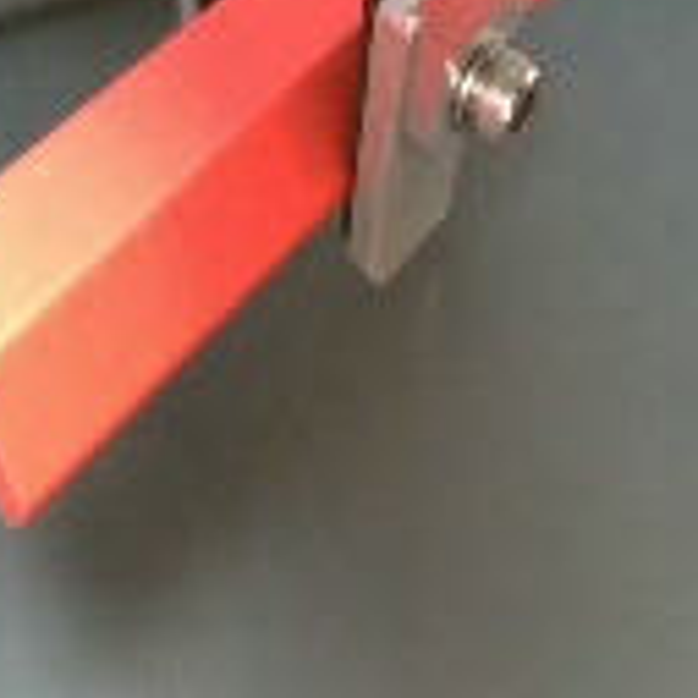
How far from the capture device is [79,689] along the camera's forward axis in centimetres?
15.2

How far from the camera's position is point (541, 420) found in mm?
189

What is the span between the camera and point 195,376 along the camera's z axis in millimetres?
182

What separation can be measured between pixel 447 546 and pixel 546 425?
32 mm

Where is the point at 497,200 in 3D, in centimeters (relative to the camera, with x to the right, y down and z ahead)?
(3.5, -2.7, 21.2)

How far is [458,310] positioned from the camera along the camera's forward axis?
0.198 meters

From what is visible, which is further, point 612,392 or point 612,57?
point 612,57

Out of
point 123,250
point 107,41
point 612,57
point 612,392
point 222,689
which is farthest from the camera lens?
point 612,57

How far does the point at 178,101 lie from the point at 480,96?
0.144ft

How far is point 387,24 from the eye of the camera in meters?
0.119

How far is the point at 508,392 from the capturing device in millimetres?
191

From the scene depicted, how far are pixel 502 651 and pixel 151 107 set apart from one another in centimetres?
10.0

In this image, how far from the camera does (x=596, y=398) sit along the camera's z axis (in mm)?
193

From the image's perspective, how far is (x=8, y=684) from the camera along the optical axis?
0.151 metres

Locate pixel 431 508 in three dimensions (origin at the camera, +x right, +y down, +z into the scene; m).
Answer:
(0.016, 0.024, 0.177)

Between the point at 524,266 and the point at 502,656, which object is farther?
the point at 524,266

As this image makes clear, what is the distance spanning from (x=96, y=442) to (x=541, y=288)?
0.117 meters

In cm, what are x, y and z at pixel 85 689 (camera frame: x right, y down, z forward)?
(-4.8, 4.6, 15.2)

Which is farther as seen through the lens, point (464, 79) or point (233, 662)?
point (233, 662)

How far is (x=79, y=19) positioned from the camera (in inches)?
8.67

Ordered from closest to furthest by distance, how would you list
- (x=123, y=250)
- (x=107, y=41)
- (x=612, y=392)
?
(x=123, y=250)
(x=612, y=392)
(x=107, y=41)

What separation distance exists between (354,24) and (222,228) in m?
0.033

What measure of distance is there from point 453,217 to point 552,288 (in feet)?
0.085
